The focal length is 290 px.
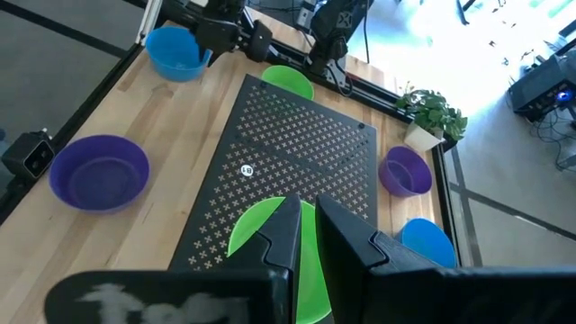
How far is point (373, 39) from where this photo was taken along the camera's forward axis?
283.3 cm

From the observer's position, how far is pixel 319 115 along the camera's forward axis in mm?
451

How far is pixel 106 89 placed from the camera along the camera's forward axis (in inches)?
20.16

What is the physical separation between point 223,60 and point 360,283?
0.67 m

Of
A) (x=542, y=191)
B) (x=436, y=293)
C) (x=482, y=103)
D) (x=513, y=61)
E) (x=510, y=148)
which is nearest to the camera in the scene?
(x=436, y=293)

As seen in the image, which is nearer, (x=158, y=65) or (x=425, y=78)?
(x=158, y=65)

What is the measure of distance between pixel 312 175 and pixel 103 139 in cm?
30.9

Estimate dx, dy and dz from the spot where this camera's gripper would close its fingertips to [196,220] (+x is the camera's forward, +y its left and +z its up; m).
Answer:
(0.195, 0.105, -0.043)

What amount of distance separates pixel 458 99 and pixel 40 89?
317.9 cm

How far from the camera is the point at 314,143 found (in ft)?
1.37

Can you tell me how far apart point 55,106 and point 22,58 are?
32.6cm

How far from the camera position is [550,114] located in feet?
10.25

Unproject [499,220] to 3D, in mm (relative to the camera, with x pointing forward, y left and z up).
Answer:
(2093, -1535, -427)

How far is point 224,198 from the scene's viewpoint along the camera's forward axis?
12.91 inches

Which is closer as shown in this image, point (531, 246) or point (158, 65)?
point (158, 65)

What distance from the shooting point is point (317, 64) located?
2.302 ft

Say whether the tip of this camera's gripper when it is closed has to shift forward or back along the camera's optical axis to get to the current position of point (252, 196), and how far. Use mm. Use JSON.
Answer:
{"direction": "forward", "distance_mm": 232}

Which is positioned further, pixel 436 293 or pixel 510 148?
pixel 510 148

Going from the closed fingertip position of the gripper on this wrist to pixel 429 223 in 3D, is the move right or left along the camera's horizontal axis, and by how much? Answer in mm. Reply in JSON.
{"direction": "right", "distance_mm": 269}

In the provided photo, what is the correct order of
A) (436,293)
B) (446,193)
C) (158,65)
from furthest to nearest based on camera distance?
(446,193)
(158,65)
(436,293)

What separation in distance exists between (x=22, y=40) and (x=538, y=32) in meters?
5.41

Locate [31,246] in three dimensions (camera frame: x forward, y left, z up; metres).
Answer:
(0.363, 0.319, -0.107)

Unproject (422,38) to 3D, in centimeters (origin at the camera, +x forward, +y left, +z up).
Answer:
(326.0, -151.7, 137.4)

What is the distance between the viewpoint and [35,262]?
1.168 feet

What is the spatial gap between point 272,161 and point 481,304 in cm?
34.2

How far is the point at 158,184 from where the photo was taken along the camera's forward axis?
0.46 metres

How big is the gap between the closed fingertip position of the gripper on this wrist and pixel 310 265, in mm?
221
